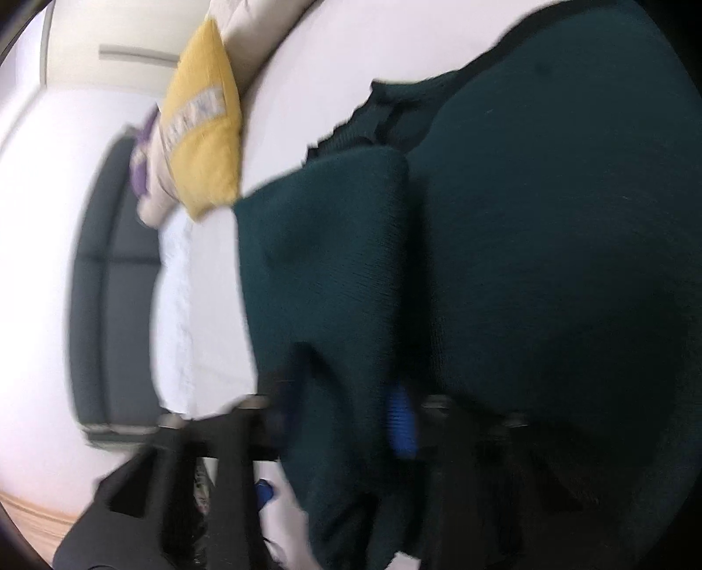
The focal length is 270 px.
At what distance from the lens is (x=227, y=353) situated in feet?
1.352

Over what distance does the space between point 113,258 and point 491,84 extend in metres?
1.604

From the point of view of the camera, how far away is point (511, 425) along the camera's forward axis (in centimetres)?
6.4

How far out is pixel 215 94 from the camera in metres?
0.355

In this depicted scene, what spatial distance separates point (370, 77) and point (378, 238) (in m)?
0.168

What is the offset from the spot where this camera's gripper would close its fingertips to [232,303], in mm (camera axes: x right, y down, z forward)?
(-173, -1, 262)

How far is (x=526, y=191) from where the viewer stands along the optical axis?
7.9 centimetres

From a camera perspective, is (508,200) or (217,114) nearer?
(508,200)

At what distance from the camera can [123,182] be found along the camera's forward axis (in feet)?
3.692

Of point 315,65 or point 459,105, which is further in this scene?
point 315,65

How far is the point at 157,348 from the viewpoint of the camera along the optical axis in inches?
35.01

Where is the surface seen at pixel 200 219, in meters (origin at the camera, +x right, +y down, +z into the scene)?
(-0.412, -0.177, 0.685)

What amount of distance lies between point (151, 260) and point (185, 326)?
0.611 metres

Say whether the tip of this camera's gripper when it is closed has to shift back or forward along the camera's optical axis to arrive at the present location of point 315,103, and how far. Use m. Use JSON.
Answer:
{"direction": "forward", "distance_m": 0.109}

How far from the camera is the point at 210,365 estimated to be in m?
0.523

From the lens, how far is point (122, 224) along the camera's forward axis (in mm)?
1095

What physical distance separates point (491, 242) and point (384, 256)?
4.1 cm

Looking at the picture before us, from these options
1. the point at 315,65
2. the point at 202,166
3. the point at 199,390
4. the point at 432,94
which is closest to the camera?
the point at 432,94

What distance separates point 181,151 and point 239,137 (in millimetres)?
130

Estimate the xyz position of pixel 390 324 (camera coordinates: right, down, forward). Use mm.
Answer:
(17, 16, 98)

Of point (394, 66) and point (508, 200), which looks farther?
point (394, 66)

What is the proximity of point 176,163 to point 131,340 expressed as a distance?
1.044m

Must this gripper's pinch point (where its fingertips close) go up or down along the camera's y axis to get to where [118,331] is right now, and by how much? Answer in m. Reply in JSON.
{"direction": "down", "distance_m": 0.219}

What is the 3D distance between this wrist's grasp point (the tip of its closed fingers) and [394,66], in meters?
0.201

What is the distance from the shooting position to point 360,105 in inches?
6.80

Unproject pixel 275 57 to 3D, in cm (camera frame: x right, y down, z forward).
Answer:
(-13.6, -44.3, 38.7)

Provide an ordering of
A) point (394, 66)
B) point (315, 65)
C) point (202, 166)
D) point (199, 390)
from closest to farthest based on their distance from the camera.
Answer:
point (394, 66), point (315, 65), point (202, 166), point (199, 390)
